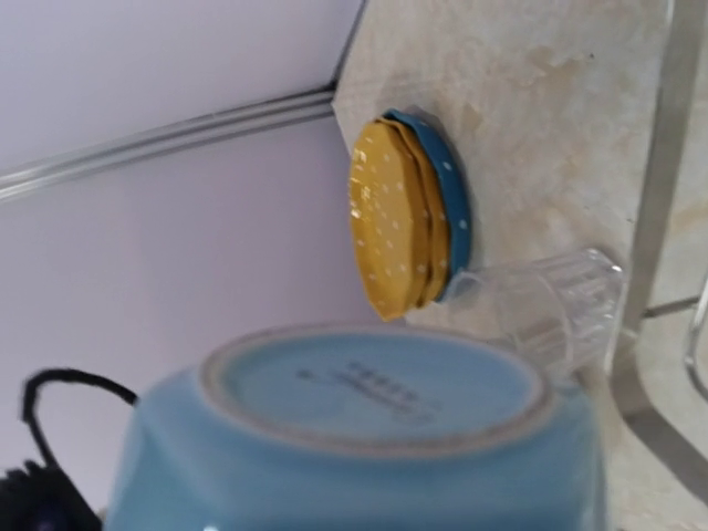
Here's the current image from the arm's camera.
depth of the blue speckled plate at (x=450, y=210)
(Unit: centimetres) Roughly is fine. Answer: about 47 cm
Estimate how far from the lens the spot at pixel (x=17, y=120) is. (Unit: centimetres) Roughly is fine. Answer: about 60 cm
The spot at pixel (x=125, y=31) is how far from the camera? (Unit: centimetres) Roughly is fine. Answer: about 53 cm
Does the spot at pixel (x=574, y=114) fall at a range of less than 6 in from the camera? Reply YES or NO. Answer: NO
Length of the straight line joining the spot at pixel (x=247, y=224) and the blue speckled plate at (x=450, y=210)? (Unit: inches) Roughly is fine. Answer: about 15 in
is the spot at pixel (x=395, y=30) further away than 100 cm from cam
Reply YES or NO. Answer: NO
